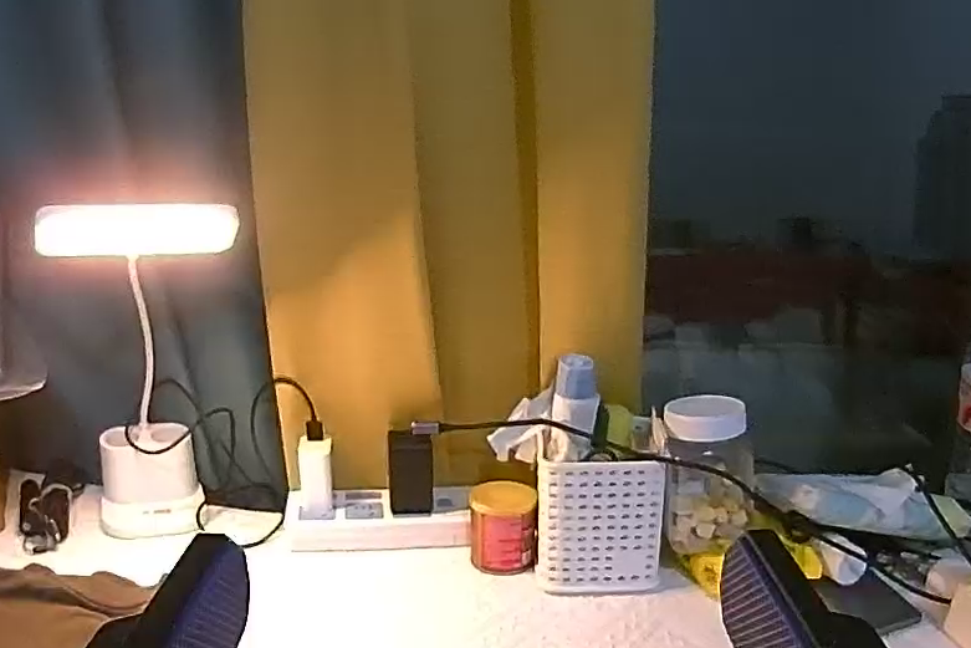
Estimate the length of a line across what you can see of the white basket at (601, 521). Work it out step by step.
True size ≈ 10.0 cm
Opposite edges: (538, 527), (662, 527)
Size in the image = 662 - 538 = 124 px
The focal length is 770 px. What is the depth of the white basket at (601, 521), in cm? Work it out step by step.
Depth = focal length × true size / size in the image = 770 × 10.0 / 124 = 62.1 cm
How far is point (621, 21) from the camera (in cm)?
53.9
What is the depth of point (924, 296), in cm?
91.1
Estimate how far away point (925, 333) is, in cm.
92.2
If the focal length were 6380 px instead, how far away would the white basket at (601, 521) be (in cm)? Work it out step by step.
Depth = focal length × true size / size in the image = 6380 × 10.0 / 124 = 514.5 cm
